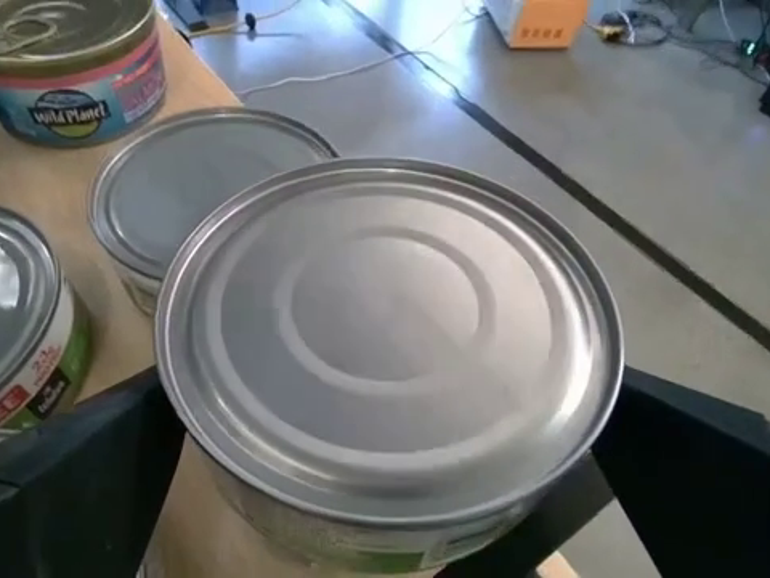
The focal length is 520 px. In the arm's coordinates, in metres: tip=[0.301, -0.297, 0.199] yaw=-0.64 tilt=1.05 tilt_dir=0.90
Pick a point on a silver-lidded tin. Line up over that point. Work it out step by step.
Silver-lidded tin: at (389, 328)
Where the gripper would land: (387, 378)
Error right in the picture ≈ -0.002 m
Error up in the picture ≈ 0.001 m
Picture right, in the arm's axes = (cos(yaw), sin(yaw)) = (cos(-0.64), sin(-0.64)) = (0.802, -0.597)
Picture up, in the arm's axes = (-sin(yaw), cos(yaw)) = (0.597, 0.802)
Move = error right · picture right + error up · picture up = -0.002 · (0.802, -0.597) + 0.001 · (0.597, 0.802) = (-0.001, 0.002) m
Target = tip + move = (0.301, -0.297) + (-0.001, 0.002) = (0.300, -0.295) m
Length of the move = √((-0.001)² + 0.002²) = 0.002 m
Lined up already (within 0.02 m)? 0.002 < 0.02, so yes
